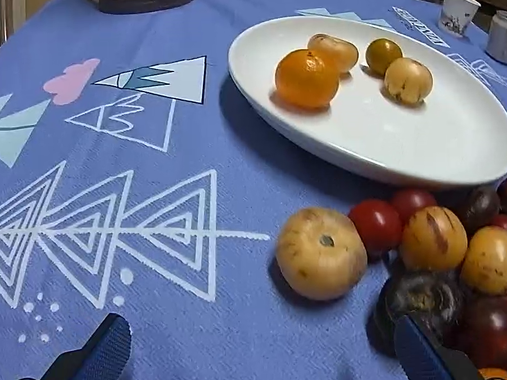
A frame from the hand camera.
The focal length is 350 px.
[request] To help a person at the camera spot the can located at (505,37), should I tell them it's right or left of the tan round fruit located at (321,252)?
[A] right
[B] left
[reply] A
[request] Once the photo is flipped left to right, which side of the frame holds the white plate located at (431,130), left or right?
[A] left
[B] right
[reply] A
[request] Rotate this image 180 degrees: would the paper cup located at (459,12) then appear higher than the orange tangerine located at (307,78)?
[A] no
[B] yes
[reply] A
[request] Is `depth(the can located at (505,37)) - depth(the orange tangerine located at (307,78))` positive or negative?
[A] positive
[B] negative
[reply] A
[request] Measuring how far the paper cup located at (459,12) is from the orange tangerine located at (307,78), with the tape's end hooked on the orange tangerine located at (307,78), which way does the tape run across the photo: left or right?
[A] left
[B] right
[reply] B
[request] If you convert top-origin pixel y to y-up coordinates using y' = height - y, which has the smaller y', the tan round fruit located at (321,252) or the orange tangerine located at (307,78)?
[A] the orange tangerine
[B] the tan round fruit
[reply] B
